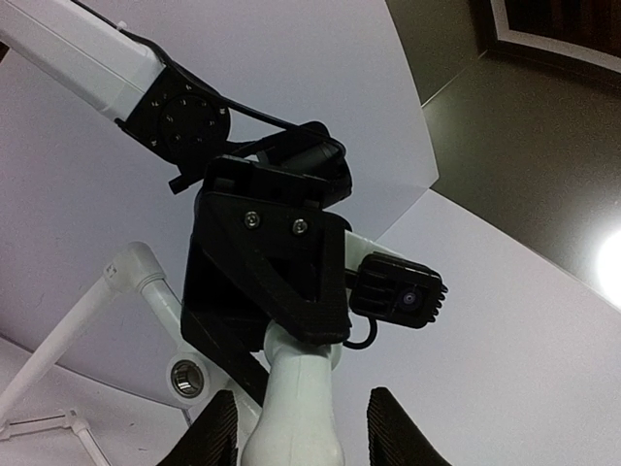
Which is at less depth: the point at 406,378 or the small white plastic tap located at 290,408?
The small white plastic tap located at 290,408.

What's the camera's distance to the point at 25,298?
444 millimeters.

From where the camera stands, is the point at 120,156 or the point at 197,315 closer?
The point at 197,315.

